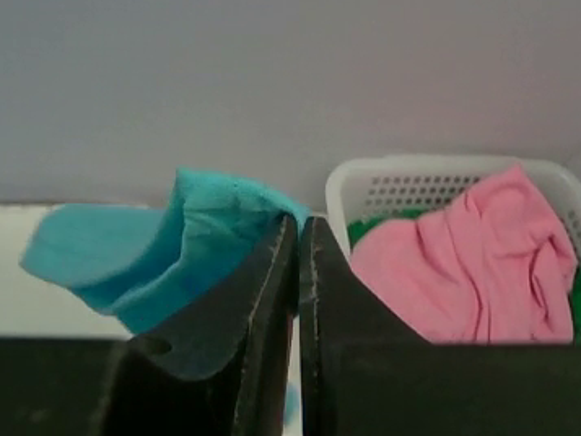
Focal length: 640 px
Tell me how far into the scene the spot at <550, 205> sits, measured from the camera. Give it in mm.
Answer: 618 mm
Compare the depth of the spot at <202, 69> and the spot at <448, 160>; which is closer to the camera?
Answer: the spot at <202, 69>
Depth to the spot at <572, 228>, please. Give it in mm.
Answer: 605 mm
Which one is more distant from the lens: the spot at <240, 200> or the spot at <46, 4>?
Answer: the spot at <46, 4>
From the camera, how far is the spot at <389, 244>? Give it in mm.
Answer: 564 mm
